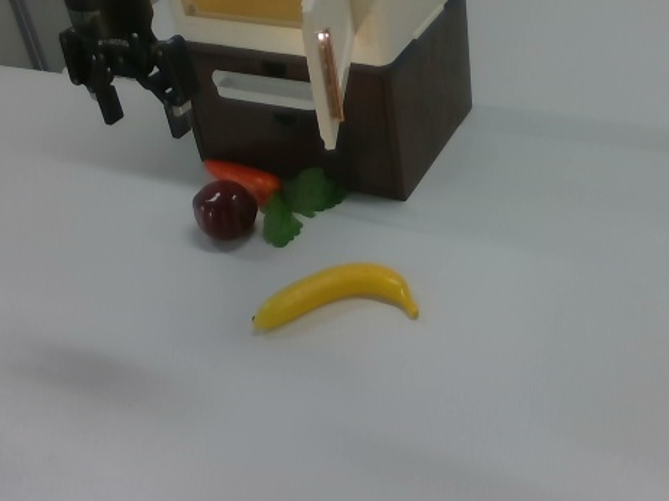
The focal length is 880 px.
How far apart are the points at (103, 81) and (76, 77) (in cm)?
2.8
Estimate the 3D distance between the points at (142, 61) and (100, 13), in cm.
6.2
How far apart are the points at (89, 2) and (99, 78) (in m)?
0.104
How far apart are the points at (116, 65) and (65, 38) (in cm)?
6.3
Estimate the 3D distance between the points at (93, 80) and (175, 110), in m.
0.100
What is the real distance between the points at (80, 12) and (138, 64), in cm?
7.2
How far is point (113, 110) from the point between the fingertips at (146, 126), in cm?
4.5
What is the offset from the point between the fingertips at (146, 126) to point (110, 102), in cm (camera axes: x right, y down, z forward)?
-4.0, -2.6, 1.0
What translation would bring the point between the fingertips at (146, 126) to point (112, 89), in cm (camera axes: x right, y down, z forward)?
-3.8, -3.9, 0.9
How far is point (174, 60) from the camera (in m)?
0.815
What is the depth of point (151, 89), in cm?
84.0
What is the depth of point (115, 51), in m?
0.841
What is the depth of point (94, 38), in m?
0.806
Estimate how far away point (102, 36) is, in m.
0.804
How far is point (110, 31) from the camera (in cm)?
80.2
